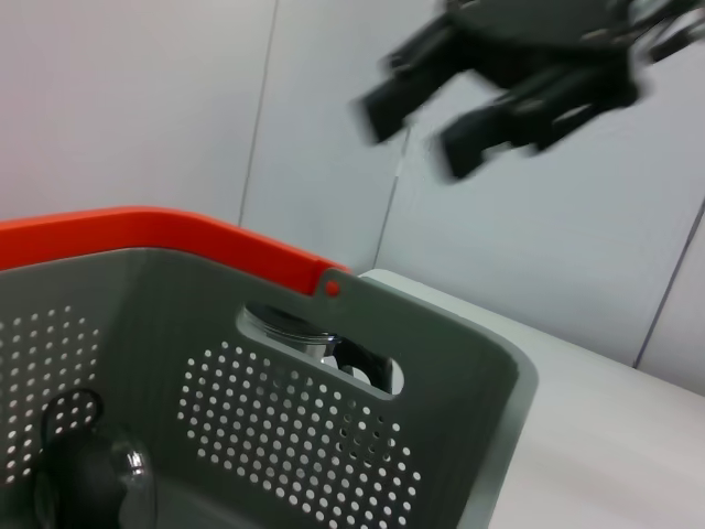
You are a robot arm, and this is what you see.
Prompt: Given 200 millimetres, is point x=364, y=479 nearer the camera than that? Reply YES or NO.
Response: NO.

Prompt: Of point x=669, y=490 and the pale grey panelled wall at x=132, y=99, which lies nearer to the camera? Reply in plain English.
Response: It's the pale grey panelled wall at x=132, y=99.

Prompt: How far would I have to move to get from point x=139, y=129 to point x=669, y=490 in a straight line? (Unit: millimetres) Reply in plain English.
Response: It's about 551 millimetres.

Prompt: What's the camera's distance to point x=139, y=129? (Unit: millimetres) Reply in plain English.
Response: Looks like 480 millimetres.

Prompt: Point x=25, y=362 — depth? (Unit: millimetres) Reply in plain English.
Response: The depth is 369 millimetres.

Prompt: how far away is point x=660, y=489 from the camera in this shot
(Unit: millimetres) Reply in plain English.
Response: It's about 615 millimetres away.

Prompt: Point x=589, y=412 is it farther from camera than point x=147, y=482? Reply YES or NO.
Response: YES.

